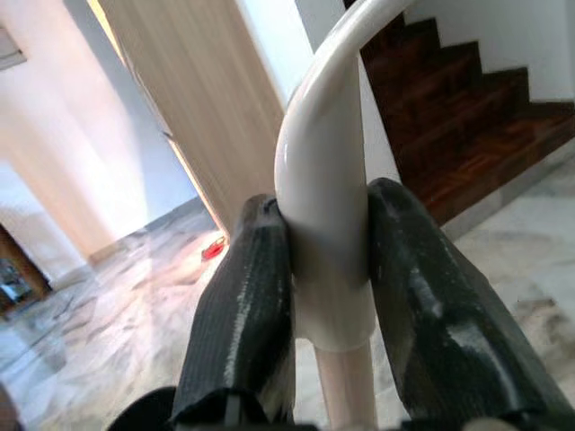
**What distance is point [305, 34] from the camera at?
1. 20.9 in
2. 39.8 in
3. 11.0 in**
2

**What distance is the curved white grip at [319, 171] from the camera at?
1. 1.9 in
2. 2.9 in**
2

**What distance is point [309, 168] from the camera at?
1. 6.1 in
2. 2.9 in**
2

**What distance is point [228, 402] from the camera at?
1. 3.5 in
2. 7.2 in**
1

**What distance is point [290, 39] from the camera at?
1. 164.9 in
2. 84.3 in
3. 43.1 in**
3

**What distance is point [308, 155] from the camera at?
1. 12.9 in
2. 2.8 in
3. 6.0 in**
2

